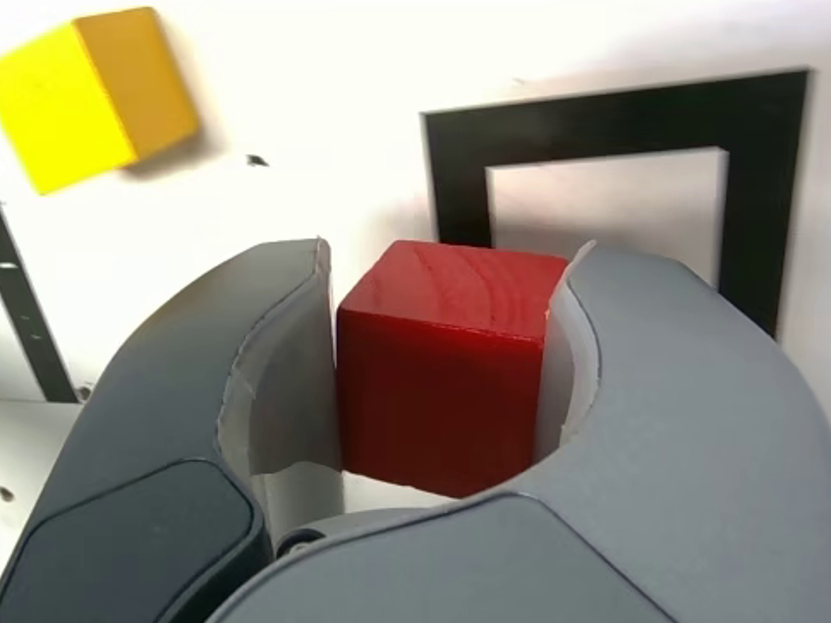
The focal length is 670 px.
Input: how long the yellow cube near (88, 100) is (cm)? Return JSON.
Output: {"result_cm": 5.5}
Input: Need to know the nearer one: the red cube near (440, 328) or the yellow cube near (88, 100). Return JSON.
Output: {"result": "red cube"}
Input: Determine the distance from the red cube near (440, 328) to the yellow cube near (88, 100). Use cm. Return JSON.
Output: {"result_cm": 12.3}
